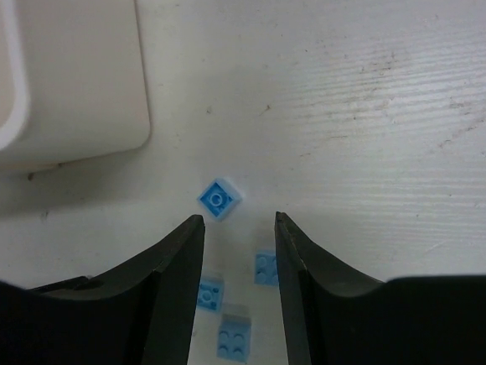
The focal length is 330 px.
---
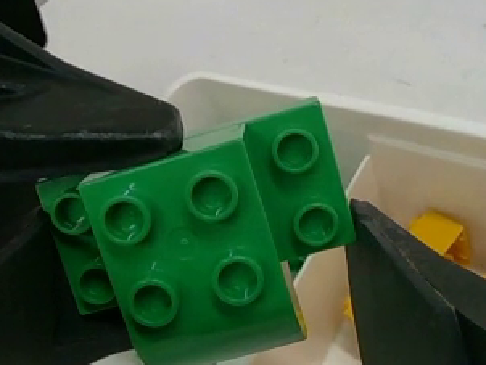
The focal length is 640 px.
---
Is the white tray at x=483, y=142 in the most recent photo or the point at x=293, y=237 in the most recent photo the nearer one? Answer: The point at x=293, y=237 in the most recent photo
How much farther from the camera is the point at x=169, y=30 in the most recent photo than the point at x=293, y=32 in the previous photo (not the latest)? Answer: 0.350 m
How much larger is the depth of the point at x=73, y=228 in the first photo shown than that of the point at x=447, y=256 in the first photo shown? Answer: ~0.056 m
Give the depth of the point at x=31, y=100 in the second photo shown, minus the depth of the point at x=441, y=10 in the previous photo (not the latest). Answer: -0.020 m
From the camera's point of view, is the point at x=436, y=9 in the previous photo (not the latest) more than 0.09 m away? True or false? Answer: True
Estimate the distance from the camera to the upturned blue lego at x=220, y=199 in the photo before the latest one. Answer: ~0.174 m
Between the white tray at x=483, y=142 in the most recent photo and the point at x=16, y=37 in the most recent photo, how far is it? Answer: ~0.172 m
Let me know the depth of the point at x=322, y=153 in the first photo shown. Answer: ~0.166 m
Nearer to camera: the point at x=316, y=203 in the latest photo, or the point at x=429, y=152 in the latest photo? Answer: The point at x=316, y=203 in the latest photo
